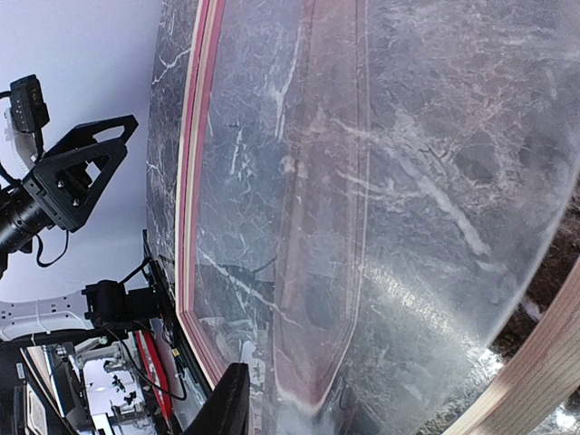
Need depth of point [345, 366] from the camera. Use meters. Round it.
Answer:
0.15
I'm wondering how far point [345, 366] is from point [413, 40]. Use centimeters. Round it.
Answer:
16
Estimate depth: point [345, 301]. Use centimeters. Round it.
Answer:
15
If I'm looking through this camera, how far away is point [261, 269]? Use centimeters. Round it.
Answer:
22
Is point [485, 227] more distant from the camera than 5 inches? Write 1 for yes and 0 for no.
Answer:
0
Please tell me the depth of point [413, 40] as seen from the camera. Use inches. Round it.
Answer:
4
